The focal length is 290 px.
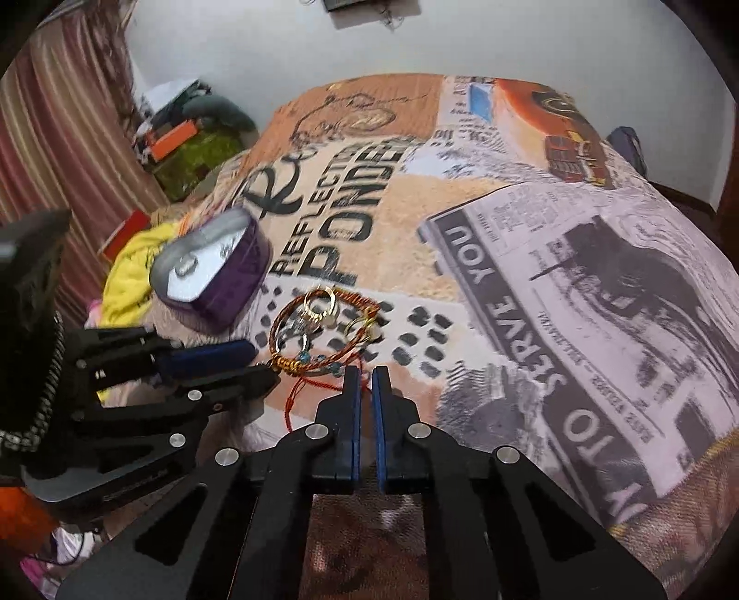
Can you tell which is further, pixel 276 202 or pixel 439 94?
pixel 439 94

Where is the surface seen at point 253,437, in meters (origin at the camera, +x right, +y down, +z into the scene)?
(-0.054, 0.067, 0.127)

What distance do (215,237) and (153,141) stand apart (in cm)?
166.4

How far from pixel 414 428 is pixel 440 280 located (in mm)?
107

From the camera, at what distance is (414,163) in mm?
225

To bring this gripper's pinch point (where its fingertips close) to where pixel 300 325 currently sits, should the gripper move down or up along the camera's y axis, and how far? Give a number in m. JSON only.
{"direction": "up", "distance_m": 0.024}

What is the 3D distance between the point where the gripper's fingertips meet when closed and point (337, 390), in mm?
17

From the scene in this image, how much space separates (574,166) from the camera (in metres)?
0.278

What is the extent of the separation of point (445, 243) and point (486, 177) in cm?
7.7

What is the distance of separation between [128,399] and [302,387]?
0.485 feet

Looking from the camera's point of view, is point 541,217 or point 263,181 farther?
point 263,181

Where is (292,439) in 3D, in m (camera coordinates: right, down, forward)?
(-0.019, 0.038, 0.074)

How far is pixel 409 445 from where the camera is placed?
0.243 feet

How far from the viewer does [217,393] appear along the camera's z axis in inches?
4.82

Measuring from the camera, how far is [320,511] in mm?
100

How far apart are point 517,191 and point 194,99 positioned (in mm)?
1776

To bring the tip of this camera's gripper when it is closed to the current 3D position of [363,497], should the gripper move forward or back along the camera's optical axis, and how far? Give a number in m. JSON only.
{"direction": "back", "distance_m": 0.027}

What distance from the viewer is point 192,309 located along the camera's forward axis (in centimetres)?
15.8

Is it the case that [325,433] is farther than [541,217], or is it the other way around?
[541,217]

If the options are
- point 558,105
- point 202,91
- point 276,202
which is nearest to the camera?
point 276,202

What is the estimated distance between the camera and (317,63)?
3.432 feet

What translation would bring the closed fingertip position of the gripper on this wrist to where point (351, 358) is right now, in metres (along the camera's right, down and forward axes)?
(-0.006, -0.008, 0.021)

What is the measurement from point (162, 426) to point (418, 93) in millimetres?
702

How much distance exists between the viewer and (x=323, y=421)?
8.7cm

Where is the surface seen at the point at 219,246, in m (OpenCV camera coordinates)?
(-0.111, -0.047, 0.203)

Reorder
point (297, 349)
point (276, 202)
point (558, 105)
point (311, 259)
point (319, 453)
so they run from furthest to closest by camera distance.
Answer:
point (558, 105) > point (276, 202) > point (311, 259) > point (297, 349) > point (319, 453)

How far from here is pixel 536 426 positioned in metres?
0.100
